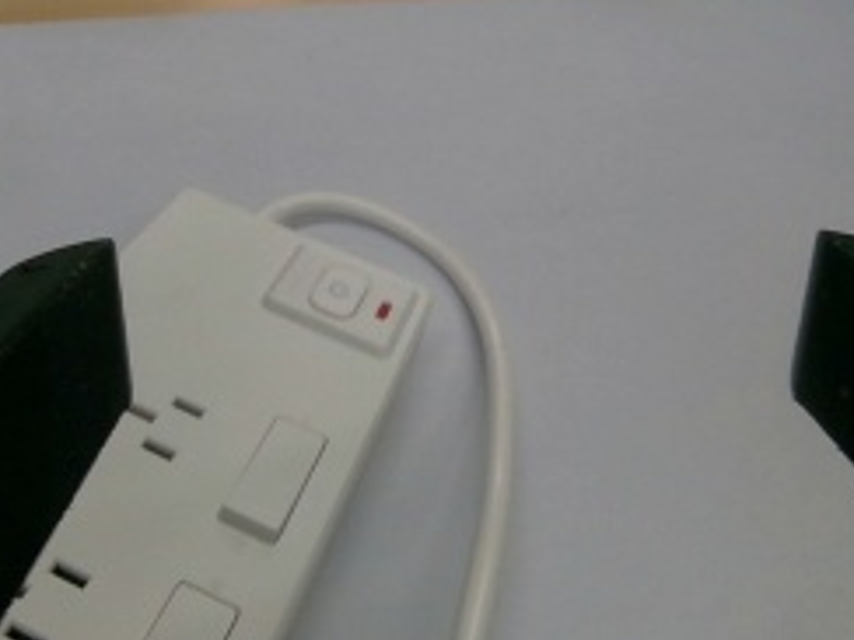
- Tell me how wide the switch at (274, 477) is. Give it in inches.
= 0.5
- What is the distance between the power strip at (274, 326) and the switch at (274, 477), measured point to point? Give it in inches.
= 1.7
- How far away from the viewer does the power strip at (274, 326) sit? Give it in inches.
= 8.0
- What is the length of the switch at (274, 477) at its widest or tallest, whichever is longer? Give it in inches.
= 1.1
